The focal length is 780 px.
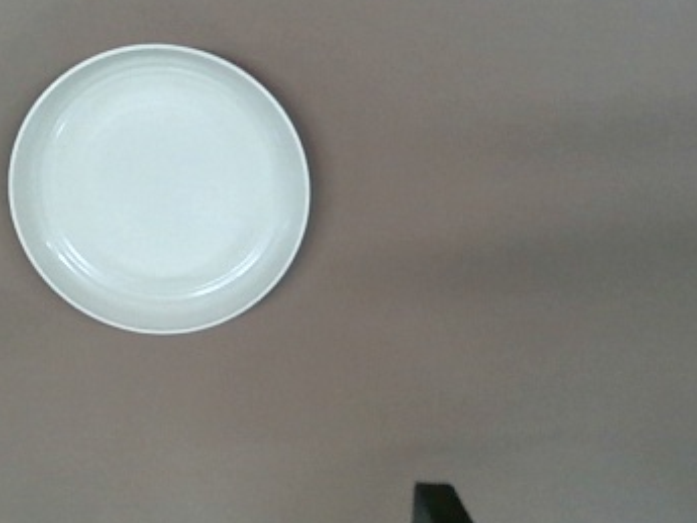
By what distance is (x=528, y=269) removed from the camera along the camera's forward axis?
1.884 ft

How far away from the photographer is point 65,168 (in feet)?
1.656

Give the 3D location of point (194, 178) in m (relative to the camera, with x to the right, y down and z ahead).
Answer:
(-0.104, -0.056, 0.520)

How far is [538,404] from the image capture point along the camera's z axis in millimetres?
614

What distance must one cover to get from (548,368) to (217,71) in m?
0.325

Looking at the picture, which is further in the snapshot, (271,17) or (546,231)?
(546,231)

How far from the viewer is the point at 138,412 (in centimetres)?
58.3

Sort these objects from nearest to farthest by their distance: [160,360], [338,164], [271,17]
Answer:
[271,17]
[338,164]
[160,360]

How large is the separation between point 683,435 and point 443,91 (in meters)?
0.328

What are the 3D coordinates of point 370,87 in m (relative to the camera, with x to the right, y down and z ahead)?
(0.014, -0.115, 0.516)

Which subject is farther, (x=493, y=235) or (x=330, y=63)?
(x=493, y=235)

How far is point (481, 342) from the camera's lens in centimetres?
59.1

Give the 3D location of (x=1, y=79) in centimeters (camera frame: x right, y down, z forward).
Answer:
(-22.9, -12.0, 48.5)

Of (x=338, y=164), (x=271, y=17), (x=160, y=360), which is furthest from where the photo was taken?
(x=160, y=360)

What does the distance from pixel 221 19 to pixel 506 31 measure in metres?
0.184

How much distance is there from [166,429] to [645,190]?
1.259 feet

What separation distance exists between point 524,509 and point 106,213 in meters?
0.398

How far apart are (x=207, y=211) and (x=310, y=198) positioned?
0.233 feet

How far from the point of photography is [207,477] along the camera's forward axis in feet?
1.997

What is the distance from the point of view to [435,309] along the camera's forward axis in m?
0.578

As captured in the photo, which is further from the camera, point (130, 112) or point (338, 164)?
point (338, 164)

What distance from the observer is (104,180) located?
51.2cm

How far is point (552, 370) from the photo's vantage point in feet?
1.984
